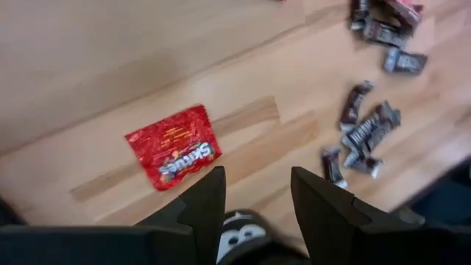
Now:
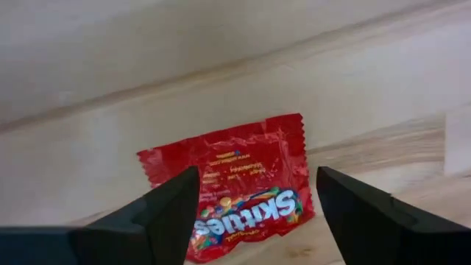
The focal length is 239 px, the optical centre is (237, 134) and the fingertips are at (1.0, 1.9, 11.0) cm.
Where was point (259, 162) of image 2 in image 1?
[188, 130]
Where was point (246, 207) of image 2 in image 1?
[185, 154]
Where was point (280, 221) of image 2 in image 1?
[204, 159]
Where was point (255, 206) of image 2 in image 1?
[190, 153]
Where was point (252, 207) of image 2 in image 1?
[188, 154]
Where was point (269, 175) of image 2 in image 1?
[194, 136]
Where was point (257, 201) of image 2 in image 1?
[191, 150]
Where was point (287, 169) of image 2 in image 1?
[202, 132]
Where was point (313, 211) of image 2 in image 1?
[220, 152]
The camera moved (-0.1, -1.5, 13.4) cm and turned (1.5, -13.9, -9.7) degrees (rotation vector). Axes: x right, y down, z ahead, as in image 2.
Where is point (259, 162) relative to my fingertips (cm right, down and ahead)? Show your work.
Match in image 1: (188, 130)
Lens distortion: small
Without the rotation = (188, 130) rotated by (-1.5, 13.9, 9.7) degrees = (247, 133)
Shift in y = 133 − 162 = -29 px
Pixels from centre = 133 − 134 = -1 px
Depth = (focal length × move down − pixels from centre × move ahead) ÷ shift = (239 × (-1.5) − (-1) × 13.4) ÷ (-29) = (-358.5 − (-13.4)) ÷ (-29) = -345.1 ÷ (-29) = 11.9 cm
Right of the camera = (x − centre x) × depth ÷ focal length = (259 − 237) × 11.9 ÷ 239 = 1.1 cm
Down from the camera = (y − centre y) × depth ÷ focal length = (162 − 134) × 11.9 ÷ 239 = 1.4 cm
From the fingertips = (right, down, depth) − fingertips = (1.1, 1.4, 11.9) − (1.0, 1.9, 11.0) = (0.1, -0.5, 0.9) cm
If I closed now, would that point be between the fingertips? maybe
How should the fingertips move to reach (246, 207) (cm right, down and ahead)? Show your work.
Match in image 1: (185, 154)
Lens distortion: small
Without the rotation = (185, 154) rotated by (-1.5, 13.9, 9.7) degrees = (240, 156)
Shift in y = 156 − 207 = -51 px
Pixels from centre = 156 − 134 = 22 px
Depth = (focal length × move down − pixels from centre × move ahead) ÷ shift = (239 × (-1.5) − 22 × 13.4) ÷ (-51) = (-358.5 − 294.8) ÷ (-51) = -653.3 ÷ (-51) = 12.8 cm
Right of the camera = (x − centre x) × depth ÷ focal length = (246 − 237) × 12.8 ÷ 239 = 0.5 cm
Down from the camera = (y − centre y) × depth ÷ focal length = (207 − 134) × 12.8 ÷ 239 = 3.9 cm
From the fingertips = (right, down, depth) − fingertips = (0.5, 3.9, 12.8) − (1.0, 1.9, 11.0) = (-0.5, 2.0, 1.8) cm
If I closed now, would that point be between the fingertips? no
